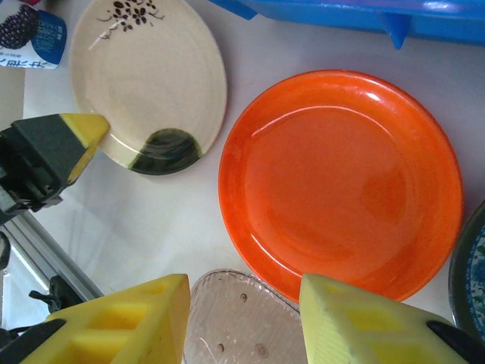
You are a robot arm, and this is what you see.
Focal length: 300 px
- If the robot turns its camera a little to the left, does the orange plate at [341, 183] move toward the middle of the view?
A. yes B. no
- B
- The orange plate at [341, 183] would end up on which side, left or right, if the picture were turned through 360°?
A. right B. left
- A
